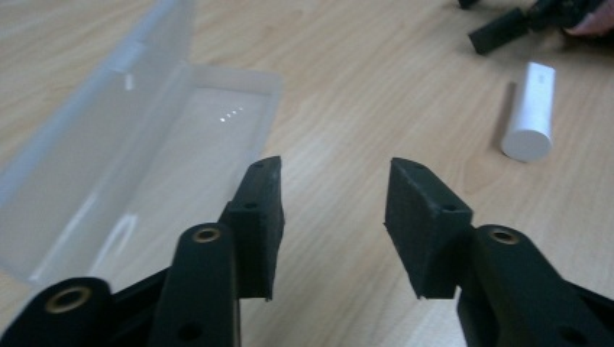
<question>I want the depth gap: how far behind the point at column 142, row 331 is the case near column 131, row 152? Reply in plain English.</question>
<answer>Something like 146mm.</answer>
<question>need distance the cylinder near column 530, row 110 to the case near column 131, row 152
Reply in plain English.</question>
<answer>Just about 266mm.</answer>
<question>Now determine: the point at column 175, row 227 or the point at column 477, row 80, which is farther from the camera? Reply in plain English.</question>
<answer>My answer is the point at column 477, row 80.</answer>
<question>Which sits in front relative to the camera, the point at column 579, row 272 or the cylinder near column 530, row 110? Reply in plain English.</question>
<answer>The nearer one is the point at column 579, row 272.</answer>
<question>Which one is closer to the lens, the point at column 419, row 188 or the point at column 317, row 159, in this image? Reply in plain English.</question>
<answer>That would be the point at column 419, row 188.</answer>
